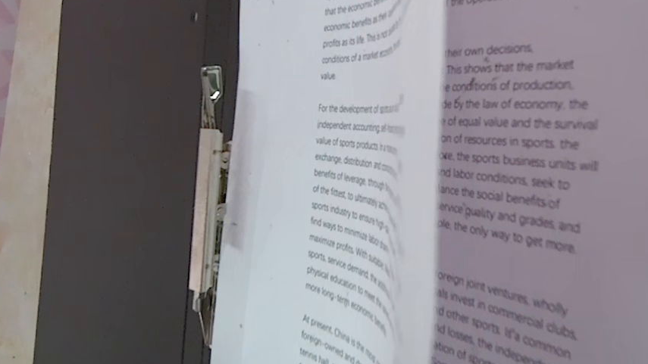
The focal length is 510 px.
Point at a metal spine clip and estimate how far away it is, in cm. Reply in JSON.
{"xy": [213, 159], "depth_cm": 23.4}
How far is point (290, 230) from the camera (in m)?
0.224
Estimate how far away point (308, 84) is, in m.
0.224
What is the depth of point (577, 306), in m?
0.144
